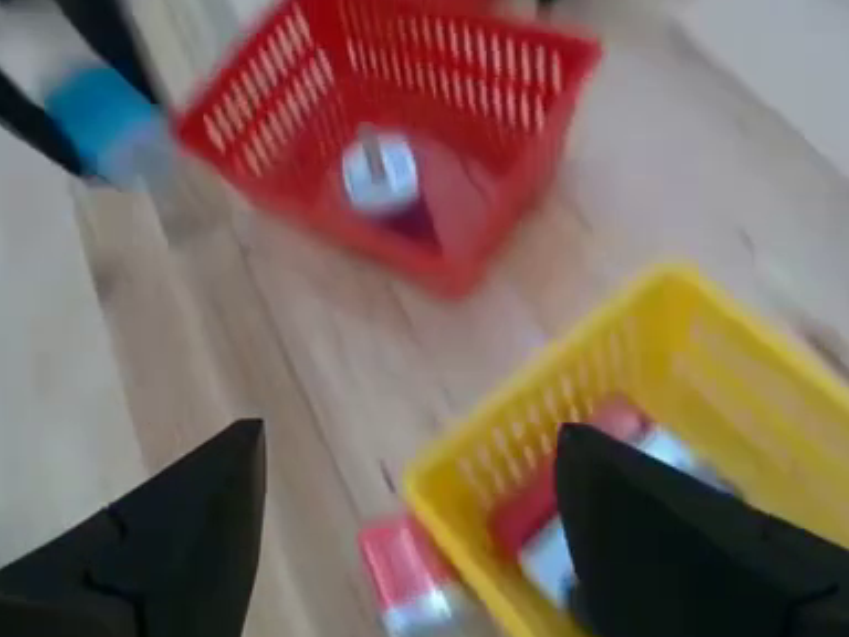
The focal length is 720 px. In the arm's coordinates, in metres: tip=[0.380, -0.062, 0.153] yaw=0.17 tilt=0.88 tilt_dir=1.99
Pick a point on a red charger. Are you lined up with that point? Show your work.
Red charger: at (407, 576)
Going straight down, the gripper lands at: (492, 569)
Gap right in the picture ≈ -0.029 m
Gap up in the picture ≈ 0.002 m
Picture right, in the arm's axes = (cos(yaw), sin(yaw)) = (cos(0.17), sin(0.17)) = (0.986, 0.169)
Picture up, in the arm's axes = (-sin(yaw), cos(yaw)) = (-0.169, 0.986)
Move = gap right × picture right + gap up × picture up = -0.029 × (0.986, 0.169) + 0.002 × (-0.169, 0.986) = (-0.029, -0.003) m
Goal = tip + move = (0.380, -0.062) + (-0.029, -0.003) = (0.351, -0.065) m
Length of the move = √((-0.029)² + (-0.003)²) = 0.029 m
Lined up (within 0.02 m)? 0.029 ≥ 0.02, so no
